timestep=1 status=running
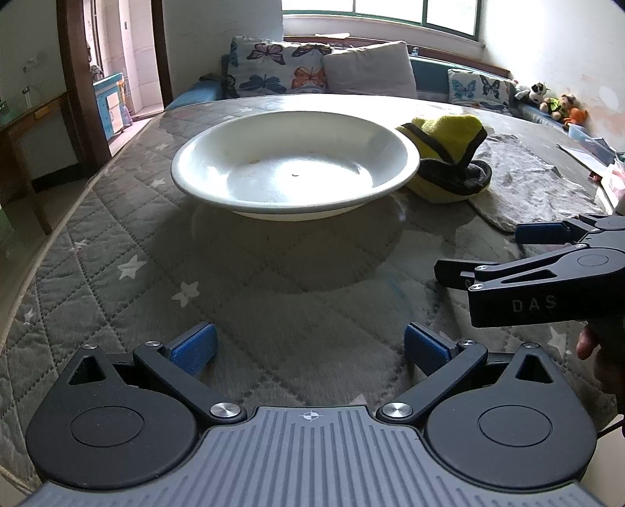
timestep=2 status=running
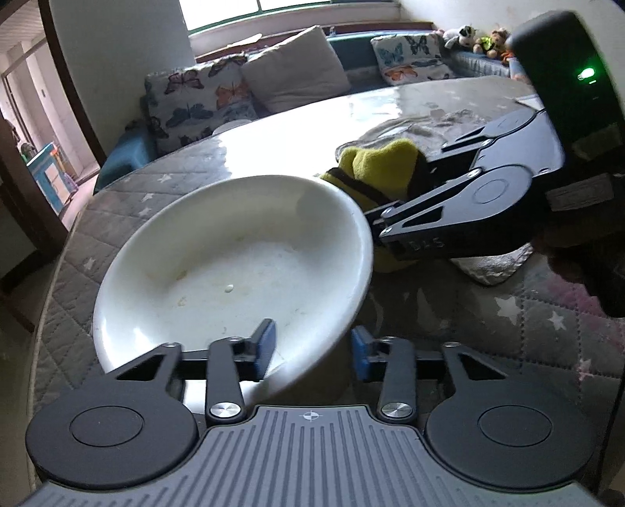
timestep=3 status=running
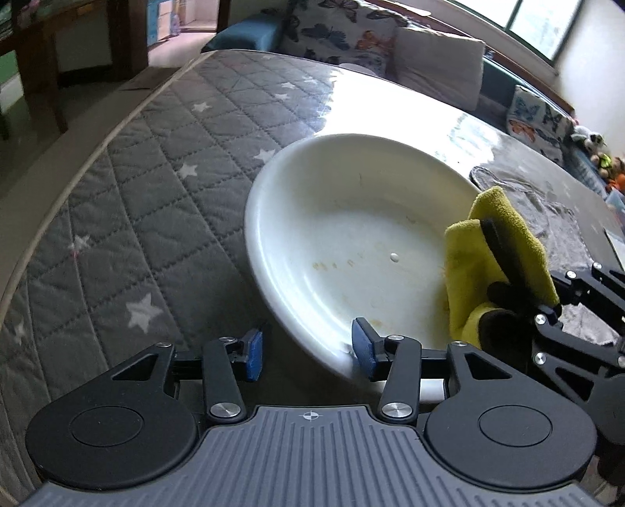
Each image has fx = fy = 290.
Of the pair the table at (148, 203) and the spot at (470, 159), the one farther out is the spot at (470, 159).
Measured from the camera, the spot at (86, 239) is 17.7cm away.
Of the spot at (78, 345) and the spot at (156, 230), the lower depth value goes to the spot at (78, 345).
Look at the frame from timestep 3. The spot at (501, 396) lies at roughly 5.7cm from the camera.
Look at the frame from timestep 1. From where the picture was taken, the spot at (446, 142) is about 24.9cm away.
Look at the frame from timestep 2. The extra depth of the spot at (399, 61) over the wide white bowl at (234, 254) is 134.3cm.
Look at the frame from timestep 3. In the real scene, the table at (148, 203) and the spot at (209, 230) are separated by 6.2cm, point to point.
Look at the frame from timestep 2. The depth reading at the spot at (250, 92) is 143.4cm.
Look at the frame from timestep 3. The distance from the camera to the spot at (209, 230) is 20.5cm.
